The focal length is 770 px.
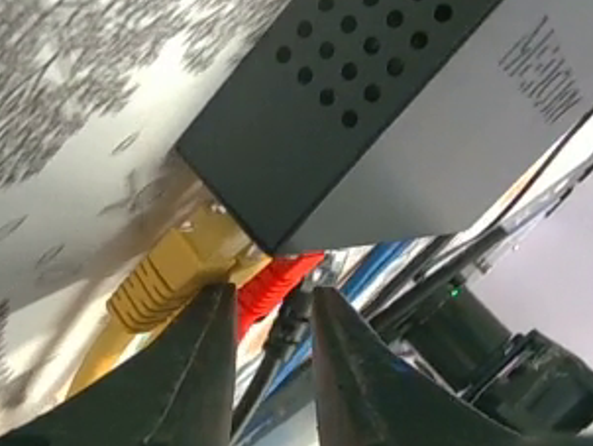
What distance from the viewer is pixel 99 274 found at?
14.3cm

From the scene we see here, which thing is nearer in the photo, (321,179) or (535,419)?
(321,179)

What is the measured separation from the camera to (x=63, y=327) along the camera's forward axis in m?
0.150

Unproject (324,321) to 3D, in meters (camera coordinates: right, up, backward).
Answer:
(0.004, -0.015, -0.120)

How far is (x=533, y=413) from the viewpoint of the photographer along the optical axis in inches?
19.95

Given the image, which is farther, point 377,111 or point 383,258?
point 383,258

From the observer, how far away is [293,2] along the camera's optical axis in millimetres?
117

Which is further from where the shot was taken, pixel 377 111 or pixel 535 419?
pixel 535 419

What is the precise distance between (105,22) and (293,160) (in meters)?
0.038

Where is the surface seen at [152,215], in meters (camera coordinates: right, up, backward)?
(-0.026, 0.001, -0.140)

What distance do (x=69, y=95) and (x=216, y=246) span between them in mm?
54

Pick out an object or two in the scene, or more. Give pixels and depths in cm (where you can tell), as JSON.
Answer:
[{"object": "red plug", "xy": [289, 270]}, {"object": "yellow plug", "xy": [165, 278], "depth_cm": 14.1}]

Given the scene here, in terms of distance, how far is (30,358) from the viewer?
0.149 metres

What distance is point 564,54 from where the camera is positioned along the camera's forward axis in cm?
14.6

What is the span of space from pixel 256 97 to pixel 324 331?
0.037 meters

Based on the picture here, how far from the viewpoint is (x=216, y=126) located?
0.400ft

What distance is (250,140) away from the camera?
0.394 ft

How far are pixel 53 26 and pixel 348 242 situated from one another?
7.0 centimetres
